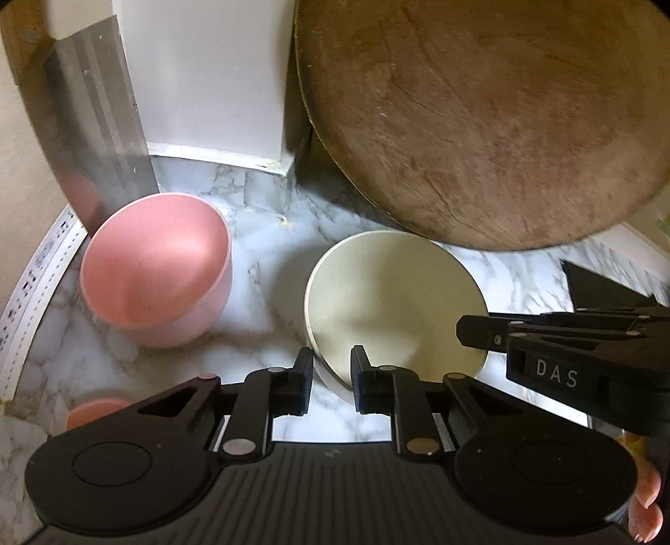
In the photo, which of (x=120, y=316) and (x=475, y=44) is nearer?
(x=475, y=44)

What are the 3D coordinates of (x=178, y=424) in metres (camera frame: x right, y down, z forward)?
(-0.037, 0.035, 0.063)

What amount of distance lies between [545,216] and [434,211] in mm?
122

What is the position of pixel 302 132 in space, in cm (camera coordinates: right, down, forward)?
(-2.7, -13.4, 26.8)

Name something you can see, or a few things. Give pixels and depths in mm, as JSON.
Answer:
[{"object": "round cream bowl", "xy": [393, 302], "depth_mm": 205}, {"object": "big round brown wooden board", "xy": [494, 125], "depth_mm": 186}, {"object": "round pink bowl", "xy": [154, 268], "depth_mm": 233}]

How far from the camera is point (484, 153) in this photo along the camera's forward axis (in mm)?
209

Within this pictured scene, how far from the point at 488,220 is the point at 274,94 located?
22.1cm

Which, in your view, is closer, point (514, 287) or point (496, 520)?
point (496, 520)

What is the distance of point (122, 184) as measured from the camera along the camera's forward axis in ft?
0.695

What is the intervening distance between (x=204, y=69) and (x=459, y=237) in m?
0.276

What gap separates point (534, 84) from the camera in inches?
5.86

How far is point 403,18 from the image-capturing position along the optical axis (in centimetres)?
12.9

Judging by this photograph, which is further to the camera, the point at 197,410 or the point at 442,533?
the point at 197,410

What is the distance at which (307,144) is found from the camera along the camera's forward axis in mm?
308

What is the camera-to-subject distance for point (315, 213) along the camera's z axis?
303mm

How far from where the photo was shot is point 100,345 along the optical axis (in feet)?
0.641

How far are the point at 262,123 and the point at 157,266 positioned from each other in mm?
145

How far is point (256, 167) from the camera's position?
9.68 inches
